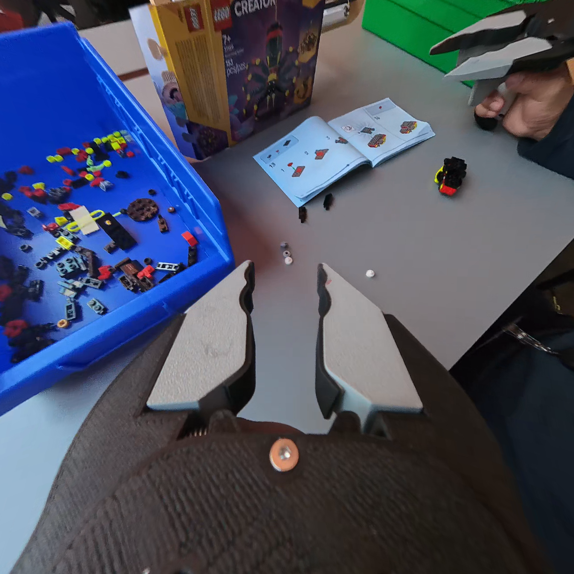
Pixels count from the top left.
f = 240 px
Q1. Range to the point at x=208, y=119? Answer in a sentence.
A1. Looking through the camera, the point at x=208, y=119 is about 11.0 in away.

Q2. Range to the point at x=243, y=50? Answer in a sentence.
A2. Looking through the camera, the point at x=243, y=50 is about 9.9 in away.

Q3. Range to the point at x=559, y=341? Answer in a sentence.
A3. Looking through the camera, the point at x=559, y=341 is about 10.8 in away.

Q4. Range to the point at x=10, y=172? Answer in a sentence.
A4. Looking through the camera, the point at x=10, y=172 is about 11.0 in away.

Q5. Range to the point at x=385, y=230? Answer in a sentence.
A5. Looking through the camera, the point at x=385, y=230 is about 11.3 in away.

